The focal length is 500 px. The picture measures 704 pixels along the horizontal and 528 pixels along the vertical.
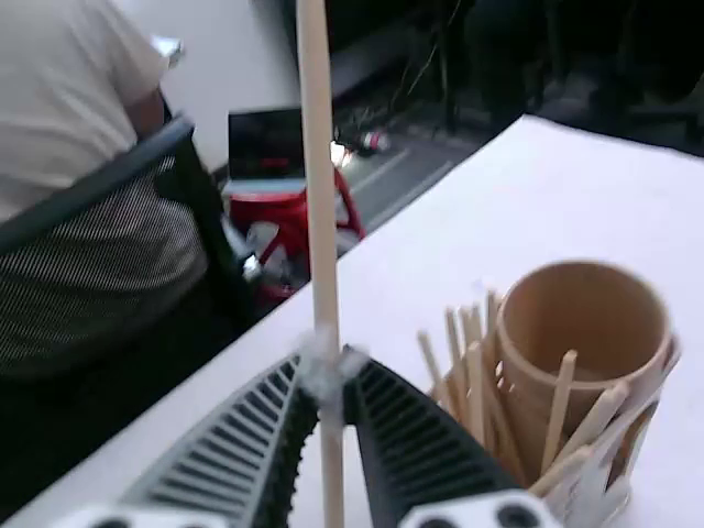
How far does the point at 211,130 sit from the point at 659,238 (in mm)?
2221

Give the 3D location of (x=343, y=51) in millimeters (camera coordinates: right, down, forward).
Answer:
(-50, -1131, 2629)

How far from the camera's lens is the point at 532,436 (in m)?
0.252

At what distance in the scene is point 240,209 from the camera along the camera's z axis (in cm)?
144.1

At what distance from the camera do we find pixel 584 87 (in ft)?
6.949

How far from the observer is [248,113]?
1.452 m

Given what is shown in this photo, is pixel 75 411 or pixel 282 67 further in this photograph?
pixel 282 67

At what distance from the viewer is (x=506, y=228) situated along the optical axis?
0.572 m

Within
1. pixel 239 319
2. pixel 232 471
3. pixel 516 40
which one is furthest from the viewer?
pixel 516 40

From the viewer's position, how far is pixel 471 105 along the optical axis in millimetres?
2550

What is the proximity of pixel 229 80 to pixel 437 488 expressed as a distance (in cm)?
251.3

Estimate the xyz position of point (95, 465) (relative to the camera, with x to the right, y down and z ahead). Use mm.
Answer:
(-243, 189, 468)

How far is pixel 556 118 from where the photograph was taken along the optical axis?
205.1cm

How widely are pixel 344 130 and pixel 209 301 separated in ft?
6.741

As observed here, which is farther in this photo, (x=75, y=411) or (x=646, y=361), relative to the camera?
(x=75, y=411)

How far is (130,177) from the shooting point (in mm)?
516

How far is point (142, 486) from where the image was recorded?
3.26 inches

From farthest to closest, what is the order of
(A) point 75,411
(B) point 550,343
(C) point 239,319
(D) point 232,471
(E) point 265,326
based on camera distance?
(C) point 239,319 > (A) point 75,411 > (E) point 265,326 > (B) point 550,343 > (D) point 232,471

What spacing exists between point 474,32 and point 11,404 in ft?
5.703

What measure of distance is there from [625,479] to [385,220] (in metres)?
1.739

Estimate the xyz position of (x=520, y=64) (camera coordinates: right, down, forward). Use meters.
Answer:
(0.598, -0.717, 1.779)

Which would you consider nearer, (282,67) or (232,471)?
(232,471)

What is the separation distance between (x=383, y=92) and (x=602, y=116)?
1247mm
